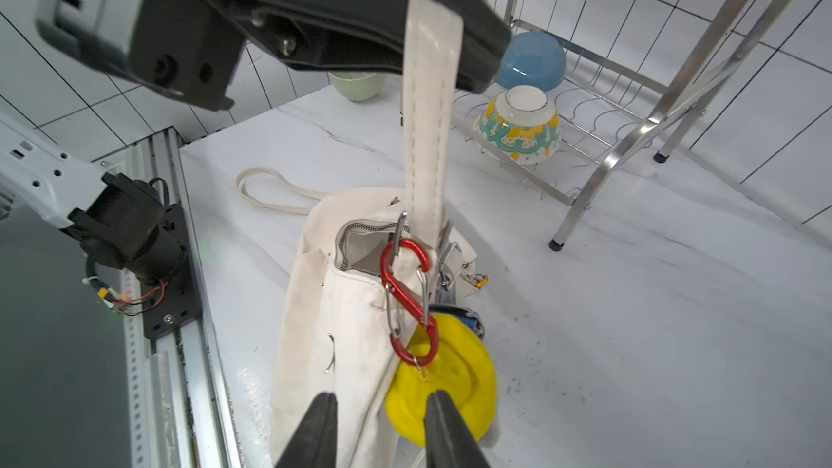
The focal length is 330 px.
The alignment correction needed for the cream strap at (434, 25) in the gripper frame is 1.2 cm to the right and 9.2 cm up.
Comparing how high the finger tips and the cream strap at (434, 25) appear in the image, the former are lower.
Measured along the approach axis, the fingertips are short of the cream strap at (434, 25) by 2.4 cm.
